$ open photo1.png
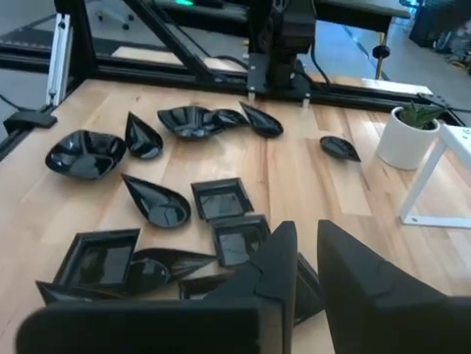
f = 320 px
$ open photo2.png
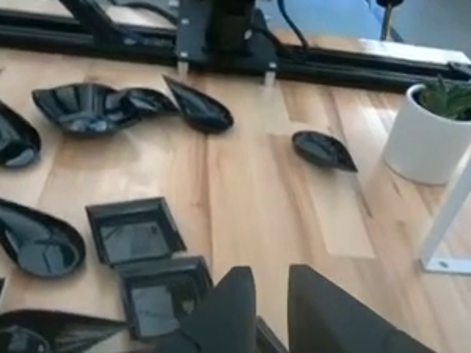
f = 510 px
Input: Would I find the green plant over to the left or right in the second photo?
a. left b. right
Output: b. right
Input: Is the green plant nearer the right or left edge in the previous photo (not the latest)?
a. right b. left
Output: a. right
